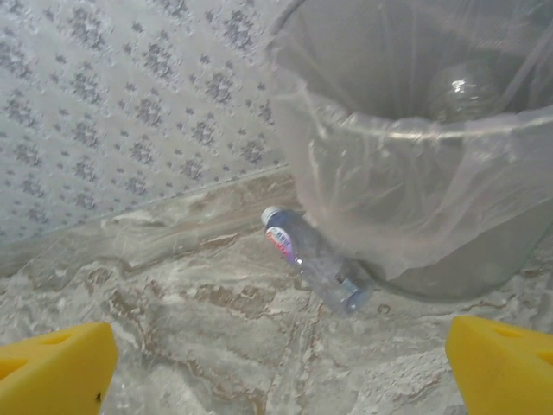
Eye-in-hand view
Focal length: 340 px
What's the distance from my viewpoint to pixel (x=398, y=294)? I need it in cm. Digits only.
39.2
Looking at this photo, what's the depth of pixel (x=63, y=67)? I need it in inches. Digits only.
17.4
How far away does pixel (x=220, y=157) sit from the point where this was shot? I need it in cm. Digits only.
58.4
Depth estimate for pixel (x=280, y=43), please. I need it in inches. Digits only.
10.1
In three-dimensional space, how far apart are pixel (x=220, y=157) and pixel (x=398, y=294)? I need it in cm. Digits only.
35.9
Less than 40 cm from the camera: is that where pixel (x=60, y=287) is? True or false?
False
